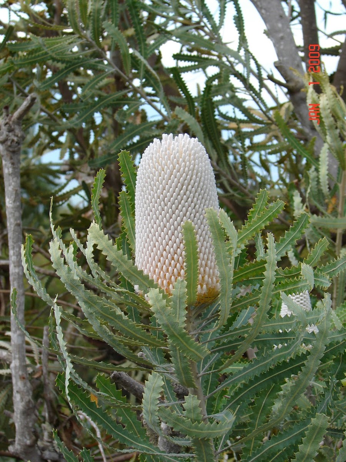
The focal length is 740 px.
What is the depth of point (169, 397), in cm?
59.0
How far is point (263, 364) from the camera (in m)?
0.536
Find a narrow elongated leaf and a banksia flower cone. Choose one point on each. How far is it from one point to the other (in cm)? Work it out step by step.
Narrow elongated leaf: at (302, 376), depth ~ 51.9 cm
Banksia flower cone: at (170, 209), depth ~ 54.8 cm
Difference across the image ~ 15.1 cm
Depth difference = 54.8 - 51.9 = 2.9 cm
Straight-line distance = sqrt(difference across the image**2 + depth difference**2) = sqrt(15.1**2 + 2.9**2) = 15.4 cm
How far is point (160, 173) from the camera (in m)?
0.555
